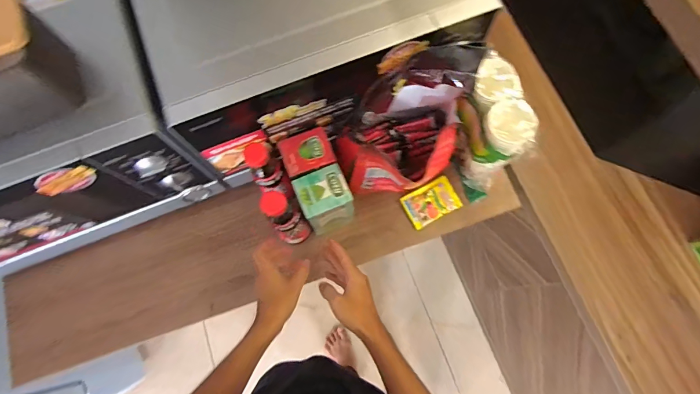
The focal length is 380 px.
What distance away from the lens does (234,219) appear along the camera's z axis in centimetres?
71.3

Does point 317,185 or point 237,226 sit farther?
point 237,226

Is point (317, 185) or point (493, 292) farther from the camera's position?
point (493, 292)

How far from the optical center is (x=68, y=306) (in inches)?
26.58

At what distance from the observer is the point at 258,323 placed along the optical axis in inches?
20.82

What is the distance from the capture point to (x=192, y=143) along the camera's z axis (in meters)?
0.543

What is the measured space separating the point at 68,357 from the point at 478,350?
1168mm

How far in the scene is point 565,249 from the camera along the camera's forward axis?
2.360 ft

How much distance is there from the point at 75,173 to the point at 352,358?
1058 millimetres

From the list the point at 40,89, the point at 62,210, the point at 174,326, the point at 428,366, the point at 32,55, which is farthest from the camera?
the point at 428,366

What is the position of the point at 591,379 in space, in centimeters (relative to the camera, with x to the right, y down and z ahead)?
(48.1, 36.2, 75.0)

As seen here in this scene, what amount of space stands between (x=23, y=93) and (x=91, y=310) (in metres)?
0.411

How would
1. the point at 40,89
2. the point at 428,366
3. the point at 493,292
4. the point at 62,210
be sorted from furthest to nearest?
the point at 428,366 → the point at 493,292 → the point at 62,210 → the point at 40,89

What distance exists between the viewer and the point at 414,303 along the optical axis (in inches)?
52.27

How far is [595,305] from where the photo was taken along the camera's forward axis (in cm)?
68.6

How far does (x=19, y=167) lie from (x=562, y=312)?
3.030 feet

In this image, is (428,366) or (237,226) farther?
(428,366)

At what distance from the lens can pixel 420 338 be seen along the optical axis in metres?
1.315

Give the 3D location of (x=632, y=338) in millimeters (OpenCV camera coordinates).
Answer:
(497, 248, 664)

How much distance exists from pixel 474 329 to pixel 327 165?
3.325 feet

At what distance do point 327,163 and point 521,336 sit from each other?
793mm

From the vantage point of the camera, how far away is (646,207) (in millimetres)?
708

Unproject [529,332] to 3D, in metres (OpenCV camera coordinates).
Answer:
(0.463, 0.350, 0.972)
